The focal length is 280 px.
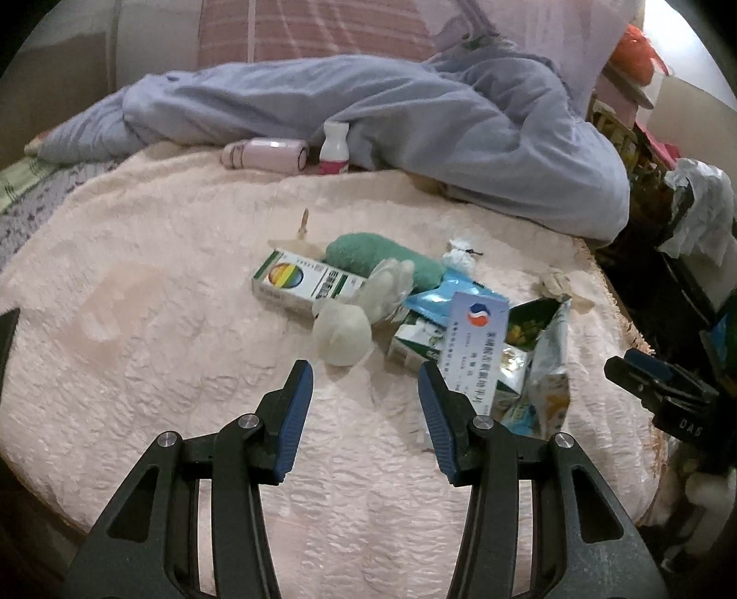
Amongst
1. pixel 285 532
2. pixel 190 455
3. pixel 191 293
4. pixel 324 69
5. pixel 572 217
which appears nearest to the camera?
pixel 190 455

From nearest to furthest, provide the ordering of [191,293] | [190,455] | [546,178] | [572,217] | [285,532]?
[190,455]
[285,532]
[191,293]
[546,178]
[572,217]

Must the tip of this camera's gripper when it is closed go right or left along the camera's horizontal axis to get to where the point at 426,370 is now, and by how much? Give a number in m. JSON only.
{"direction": "right", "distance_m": 0.025}

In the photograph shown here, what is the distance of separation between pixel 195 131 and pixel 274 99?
194 mm

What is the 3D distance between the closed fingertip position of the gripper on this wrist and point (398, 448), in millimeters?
100

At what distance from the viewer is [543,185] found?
0.330 metres

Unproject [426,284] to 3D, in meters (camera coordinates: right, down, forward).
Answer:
(0.062, -0.016, 0.281)

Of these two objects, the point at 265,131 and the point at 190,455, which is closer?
the point at 190,455

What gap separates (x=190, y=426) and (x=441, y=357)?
198 mm

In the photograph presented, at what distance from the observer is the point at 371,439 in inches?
7.63

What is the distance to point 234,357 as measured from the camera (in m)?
0.220

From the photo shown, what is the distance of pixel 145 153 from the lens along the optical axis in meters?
0.443

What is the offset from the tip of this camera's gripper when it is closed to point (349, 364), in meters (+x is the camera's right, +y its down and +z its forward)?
(-0.011, 0.015, 0.087)

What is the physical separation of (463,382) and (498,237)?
299 millimetres

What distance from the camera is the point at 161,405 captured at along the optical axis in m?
0.171

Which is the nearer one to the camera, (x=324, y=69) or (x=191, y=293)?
(x=191, y=293)

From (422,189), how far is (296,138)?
0.240 meters

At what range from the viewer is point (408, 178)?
0.436 metres

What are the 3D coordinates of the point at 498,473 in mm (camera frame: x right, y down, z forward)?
(34, 43, 56)

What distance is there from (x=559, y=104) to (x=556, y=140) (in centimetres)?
8.7

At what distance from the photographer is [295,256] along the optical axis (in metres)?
0.282

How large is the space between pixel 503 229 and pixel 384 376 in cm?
31.8

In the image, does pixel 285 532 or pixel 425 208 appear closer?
pixel 285 532

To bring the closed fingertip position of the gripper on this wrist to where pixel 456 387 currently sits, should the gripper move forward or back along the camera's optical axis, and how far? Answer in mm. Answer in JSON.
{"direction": "forward", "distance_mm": 58}

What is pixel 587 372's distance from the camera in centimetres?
24.5

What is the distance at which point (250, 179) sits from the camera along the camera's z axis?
16.11 inches

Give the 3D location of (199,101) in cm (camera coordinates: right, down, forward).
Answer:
(-34.1, -41.1, 40.3)
